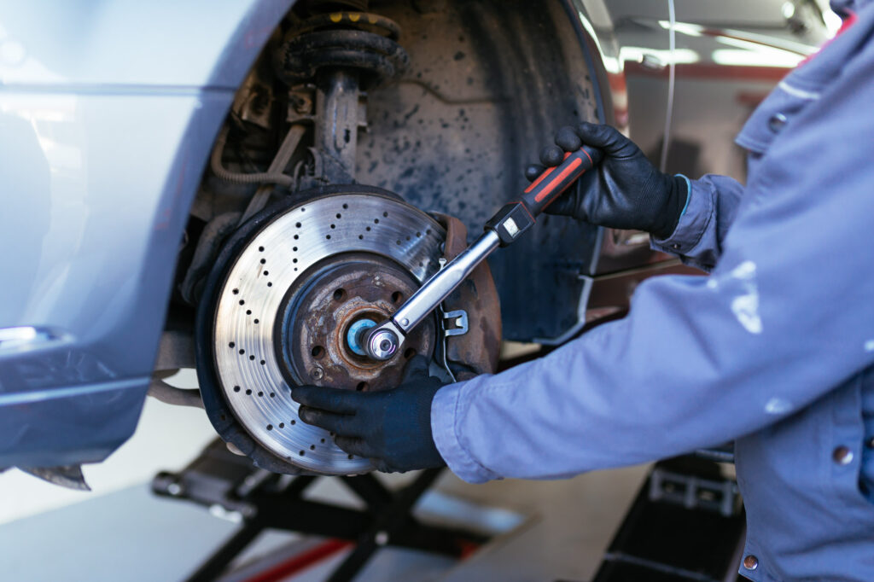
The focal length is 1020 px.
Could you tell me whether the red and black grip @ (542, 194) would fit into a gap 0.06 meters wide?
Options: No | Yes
Yes
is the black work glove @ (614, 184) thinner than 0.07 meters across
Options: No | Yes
No
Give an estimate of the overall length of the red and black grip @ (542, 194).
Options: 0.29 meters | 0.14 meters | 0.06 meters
0.14 meters
